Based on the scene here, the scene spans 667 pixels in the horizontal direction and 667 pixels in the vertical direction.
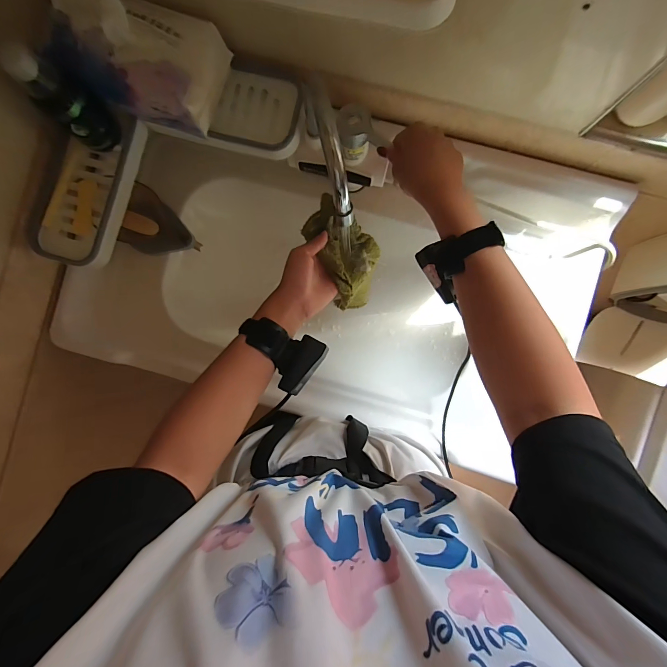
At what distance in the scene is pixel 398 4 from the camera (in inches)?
7.70

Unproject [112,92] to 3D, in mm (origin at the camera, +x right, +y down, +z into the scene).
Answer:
(-283, -309, 442)

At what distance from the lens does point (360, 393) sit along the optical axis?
0.573 m

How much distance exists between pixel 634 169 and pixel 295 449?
1.866 ft

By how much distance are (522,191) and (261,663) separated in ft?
1.976

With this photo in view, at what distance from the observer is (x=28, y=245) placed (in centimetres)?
47.8

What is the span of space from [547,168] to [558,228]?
0.319ft

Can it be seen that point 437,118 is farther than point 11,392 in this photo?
No

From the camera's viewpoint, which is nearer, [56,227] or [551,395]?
[551,395]

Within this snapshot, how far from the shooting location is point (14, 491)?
22.26 inches

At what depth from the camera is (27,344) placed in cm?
52.8

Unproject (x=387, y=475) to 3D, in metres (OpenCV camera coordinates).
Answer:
(0.062, 0.163, 0.396)

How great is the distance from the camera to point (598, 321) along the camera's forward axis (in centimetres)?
72.9

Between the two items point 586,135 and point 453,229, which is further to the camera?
point 586,135

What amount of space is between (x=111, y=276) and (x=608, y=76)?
0.849m

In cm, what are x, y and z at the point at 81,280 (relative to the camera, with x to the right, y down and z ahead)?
(-40.7, -8.6, 55.7)

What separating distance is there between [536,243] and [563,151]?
0.474 ft

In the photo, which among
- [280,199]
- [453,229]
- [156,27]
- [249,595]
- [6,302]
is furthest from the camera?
[280,199]

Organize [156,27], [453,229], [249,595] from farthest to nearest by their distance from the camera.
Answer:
[156,27]
[453,229]
[249,595]

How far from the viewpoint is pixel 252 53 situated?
42.7cm

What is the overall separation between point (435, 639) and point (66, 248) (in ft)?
2.027

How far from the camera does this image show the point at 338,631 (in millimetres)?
184

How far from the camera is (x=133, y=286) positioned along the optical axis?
581 mm
